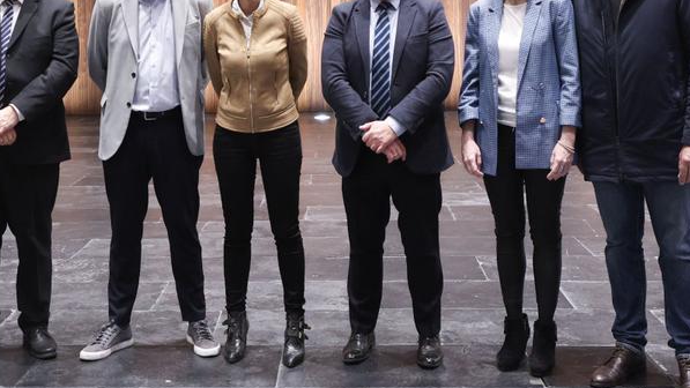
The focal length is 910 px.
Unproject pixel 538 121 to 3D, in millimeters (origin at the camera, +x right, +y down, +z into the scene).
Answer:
(572, -220, 2799)

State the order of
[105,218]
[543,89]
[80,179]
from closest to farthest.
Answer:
[543,89], [105,218], [80,179]

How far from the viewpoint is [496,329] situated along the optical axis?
341 cm

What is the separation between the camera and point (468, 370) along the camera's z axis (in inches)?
116

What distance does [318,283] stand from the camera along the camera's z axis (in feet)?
13.4

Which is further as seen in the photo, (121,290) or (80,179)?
(80,179)

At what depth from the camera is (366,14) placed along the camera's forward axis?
2943 millimetres

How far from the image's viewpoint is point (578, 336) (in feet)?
11.0

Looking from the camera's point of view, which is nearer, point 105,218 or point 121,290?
point 121,290

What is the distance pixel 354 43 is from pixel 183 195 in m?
0.77

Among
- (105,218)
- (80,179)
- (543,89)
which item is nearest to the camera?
(543,89)

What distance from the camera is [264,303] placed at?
374cm

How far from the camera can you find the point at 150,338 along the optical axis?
3.24 metres

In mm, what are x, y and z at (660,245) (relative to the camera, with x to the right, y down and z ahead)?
(918, 145, 2816)

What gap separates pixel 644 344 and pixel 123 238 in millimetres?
1693

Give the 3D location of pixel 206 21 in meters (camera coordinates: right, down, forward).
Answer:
(-0.46, -0.58, 2.99)

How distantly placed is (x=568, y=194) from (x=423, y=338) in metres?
3.78

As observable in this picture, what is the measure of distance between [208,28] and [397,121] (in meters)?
0.72

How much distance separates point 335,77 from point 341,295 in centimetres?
126

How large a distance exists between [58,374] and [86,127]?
312 inches

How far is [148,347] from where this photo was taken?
314cm

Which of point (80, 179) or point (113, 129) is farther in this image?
point (80, 179)

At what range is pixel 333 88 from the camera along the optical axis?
2.90 meters
